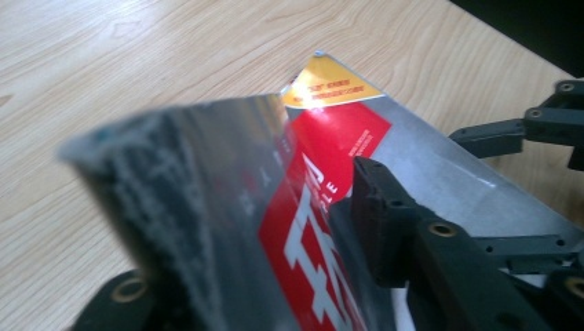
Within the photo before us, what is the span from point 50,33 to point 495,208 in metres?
0.281

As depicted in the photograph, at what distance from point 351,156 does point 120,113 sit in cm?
13.1

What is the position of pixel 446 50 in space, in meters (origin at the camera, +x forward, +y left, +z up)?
(0.247, -0.129, 0.096)

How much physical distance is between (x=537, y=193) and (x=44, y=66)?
0.315 meters

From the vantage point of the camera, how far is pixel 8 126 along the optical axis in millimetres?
148

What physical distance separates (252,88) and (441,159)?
123 millimetres

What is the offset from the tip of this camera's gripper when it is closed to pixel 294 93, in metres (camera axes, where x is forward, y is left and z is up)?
(0.072, 0.009, 0.052)

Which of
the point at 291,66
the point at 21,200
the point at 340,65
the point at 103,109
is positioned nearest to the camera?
the point at 21,200

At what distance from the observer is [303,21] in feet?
0.742

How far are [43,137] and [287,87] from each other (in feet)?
0.440

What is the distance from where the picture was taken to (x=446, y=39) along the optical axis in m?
0.254

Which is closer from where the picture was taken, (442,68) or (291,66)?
(291,66)

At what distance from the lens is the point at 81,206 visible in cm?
13.9

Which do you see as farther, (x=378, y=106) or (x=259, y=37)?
(x=259, y=37)

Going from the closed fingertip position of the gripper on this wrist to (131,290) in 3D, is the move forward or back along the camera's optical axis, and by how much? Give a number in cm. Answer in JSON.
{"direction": "back", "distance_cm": 5.4}

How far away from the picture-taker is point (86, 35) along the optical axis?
0.181m

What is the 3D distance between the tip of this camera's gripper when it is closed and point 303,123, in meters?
0.072

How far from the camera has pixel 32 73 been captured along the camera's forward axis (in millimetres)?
163

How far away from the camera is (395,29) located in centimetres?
24.5

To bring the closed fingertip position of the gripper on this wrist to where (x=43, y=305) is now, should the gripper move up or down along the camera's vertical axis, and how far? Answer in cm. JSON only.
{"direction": "down", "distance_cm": 4.9}

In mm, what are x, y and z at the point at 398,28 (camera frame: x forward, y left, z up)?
(246, -88, 114)

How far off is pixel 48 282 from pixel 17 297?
0.035ft

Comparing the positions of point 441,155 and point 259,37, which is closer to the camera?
point 441,155

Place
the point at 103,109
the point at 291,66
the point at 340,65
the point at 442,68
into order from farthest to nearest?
1. the point at 442,68
2. the point at 291,66
3. the point at 340,65
4. the point at 103,109

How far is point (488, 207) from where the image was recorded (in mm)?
172

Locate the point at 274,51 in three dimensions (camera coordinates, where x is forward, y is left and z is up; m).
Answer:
(0.206, 0.012, 0.079)

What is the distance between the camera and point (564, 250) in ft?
0.428
